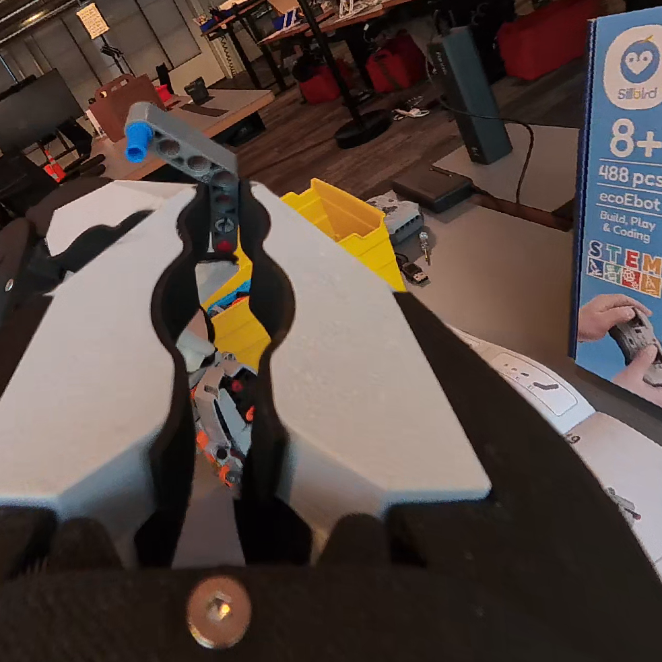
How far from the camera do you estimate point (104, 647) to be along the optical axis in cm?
5.1

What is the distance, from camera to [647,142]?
32.1 centimetres

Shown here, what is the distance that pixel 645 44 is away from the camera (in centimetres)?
30.4

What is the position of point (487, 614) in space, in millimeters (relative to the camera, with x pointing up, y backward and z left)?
(-25, -59, -13)

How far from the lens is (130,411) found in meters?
0.073

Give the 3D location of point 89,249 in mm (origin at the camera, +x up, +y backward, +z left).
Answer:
(32, -191, 94)

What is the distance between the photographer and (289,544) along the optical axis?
0.407m

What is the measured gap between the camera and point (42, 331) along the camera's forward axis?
8.1 cm

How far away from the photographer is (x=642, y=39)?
0.304 metres

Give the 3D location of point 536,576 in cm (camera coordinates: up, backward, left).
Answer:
(-2.4, -6.7, -1.9)

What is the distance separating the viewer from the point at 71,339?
81 millimetres

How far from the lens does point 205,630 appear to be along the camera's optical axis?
0.182 feet
